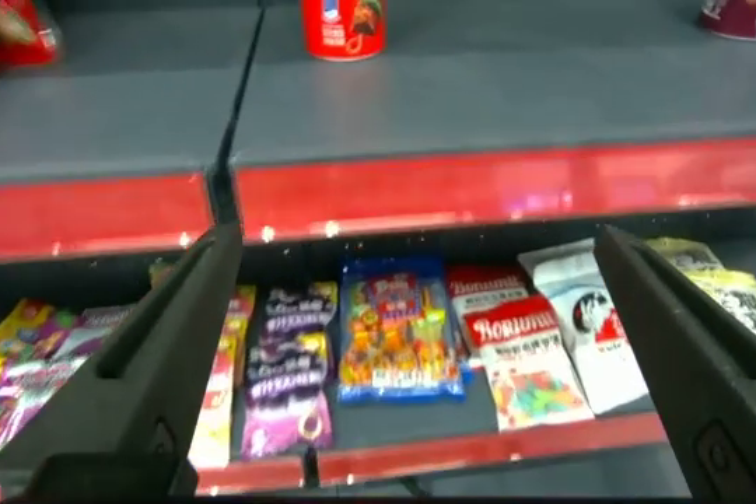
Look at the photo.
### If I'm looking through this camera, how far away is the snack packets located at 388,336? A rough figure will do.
62 cm

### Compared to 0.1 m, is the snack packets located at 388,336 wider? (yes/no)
Yes

